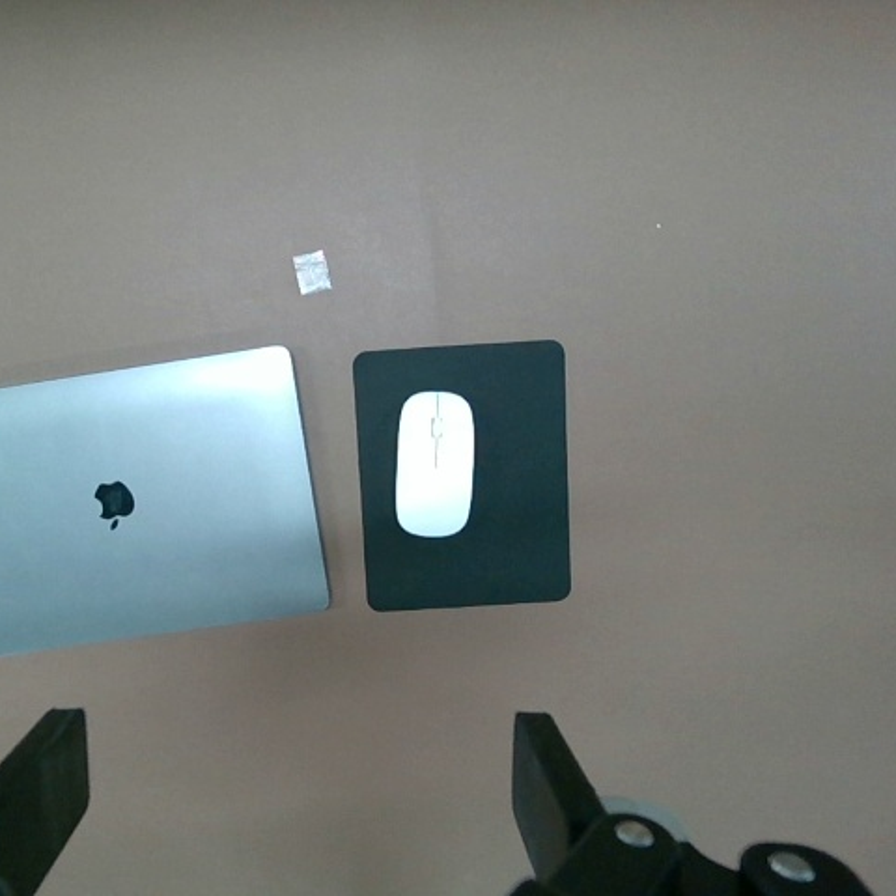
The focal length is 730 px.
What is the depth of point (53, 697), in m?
0.594
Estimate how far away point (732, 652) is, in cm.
58.5
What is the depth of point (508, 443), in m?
0.566
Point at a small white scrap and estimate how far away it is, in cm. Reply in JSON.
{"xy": [310, 266], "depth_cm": 55.2}
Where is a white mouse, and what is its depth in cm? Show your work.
Location: (435, 452)
Opposite edges: (434, 392), (434, 536)
Size in the image = 536 - 392 = 144 px
Actual size ≈ 11.3 cm
Distance from the camera = focal length * actual size / size in the image = 730 * 11.3 / 144 = 57.3 cm
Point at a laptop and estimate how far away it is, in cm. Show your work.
Location: (131, 503)
Opposite edges: (98, 374), (138, 634)
Size in the image = sqrt((138 - 98)^2 + (634 - 374)^2) = 263 px
Actual size ≈ 20.8 cm
Distance from the camera = focal length * actual size / size in the image = 730 * 20.8 / 263 = 57.7 cm
